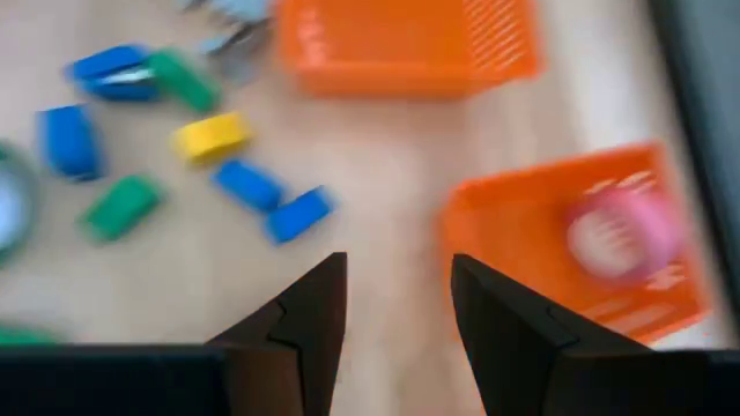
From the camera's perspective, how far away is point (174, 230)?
0.691 ft

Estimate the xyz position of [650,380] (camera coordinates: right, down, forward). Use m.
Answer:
(0.031, 0.019, 0.041)

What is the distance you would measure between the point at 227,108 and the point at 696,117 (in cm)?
37.5

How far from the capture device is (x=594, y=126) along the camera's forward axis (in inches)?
11.66

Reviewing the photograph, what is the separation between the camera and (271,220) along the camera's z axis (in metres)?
0.21

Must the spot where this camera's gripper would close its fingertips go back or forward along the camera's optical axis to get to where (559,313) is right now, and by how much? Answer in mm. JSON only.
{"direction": "back", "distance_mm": 40}

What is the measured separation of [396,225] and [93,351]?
0.704 ft

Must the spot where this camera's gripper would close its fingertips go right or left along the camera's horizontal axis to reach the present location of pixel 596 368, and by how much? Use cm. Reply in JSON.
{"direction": "right", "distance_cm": 2.0}

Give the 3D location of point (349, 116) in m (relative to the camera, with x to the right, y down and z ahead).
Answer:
(-0.012, -0.060, 0.246)

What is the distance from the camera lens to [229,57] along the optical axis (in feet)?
0.74

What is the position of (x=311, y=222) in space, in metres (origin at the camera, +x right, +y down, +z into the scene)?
(-0.032, 0.008, 0.212)

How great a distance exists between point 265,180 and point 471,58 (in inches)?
6.81

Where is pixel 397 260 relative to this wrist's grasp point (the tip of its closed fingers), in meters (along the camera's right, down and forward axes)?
(0.008, 0.015, 0.132)

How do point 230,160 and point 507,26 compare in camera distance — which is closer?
point 230,160

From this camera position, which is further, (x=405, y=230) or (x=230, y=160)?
(x=405, y=230)

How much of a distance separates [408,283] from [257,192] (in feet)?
0.36

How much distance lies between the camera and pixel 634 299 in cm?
25.0

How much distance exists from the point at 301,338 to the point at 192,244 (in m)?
0.18

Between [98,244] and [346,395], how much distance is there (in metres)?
0.16

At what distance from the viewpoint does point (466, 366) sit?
243 millimetres

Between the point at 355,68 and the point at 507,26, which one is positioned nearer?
the point at 355,68

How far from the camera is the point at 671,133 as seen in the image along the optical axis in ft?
1.04

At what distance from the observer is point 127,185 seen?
19.0 cm

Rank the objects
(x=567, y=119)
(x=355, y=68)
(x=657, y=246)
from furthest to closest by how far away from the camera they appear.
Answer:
(x=567, y=119)
(x=657, y=246)
(x=355, y=68)

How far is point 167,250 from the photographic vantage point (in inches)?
8.20

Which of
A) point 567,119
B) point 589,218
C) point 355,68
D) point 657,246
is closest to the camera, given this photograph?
point 355,68

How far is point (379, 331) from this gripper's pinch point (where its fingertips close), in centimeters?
13.6
